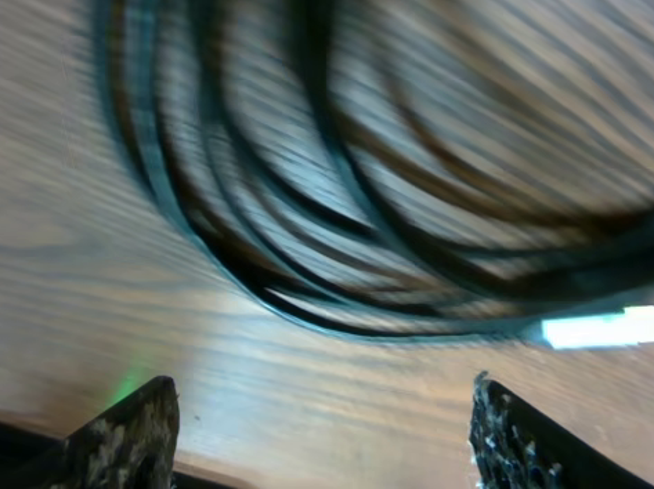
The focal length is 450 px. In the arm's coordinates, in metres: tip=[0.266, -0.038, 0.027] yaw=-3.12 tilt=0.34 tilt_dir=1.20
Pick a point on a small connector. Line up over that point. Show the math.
Small connector: at (632, 328)
Spot straight below the gripper: (344, 268)
Error right in the image ≈ 0.081 m
Error up in the image ≈ -0.013 m
Image right, in the arm's axes = (cos(yaw), sin(yaw)) = (cos(-3.12), sin(-3.12)) = (-1.000, -0.022)
Image up, in the arm's axes = (-sin(yaw), cos(yaw)) = (0.022, -1.000)
Move = error right × image right + error up × image up = 0.081 × (-1.000, -0.022) + (-0.013) × (0.022, -1.000) = (-0.081, 0.011) m
Goal = tip + move = (0.266, -0.038) + (-0.081, 0.011) = (0.185, -0.027) m
Length of the move = √((-0.081)² + 0.011²) = 0.082 m
Lined up to begin with (within 0.02 m)? 0.082 ≥ 0.02, so no
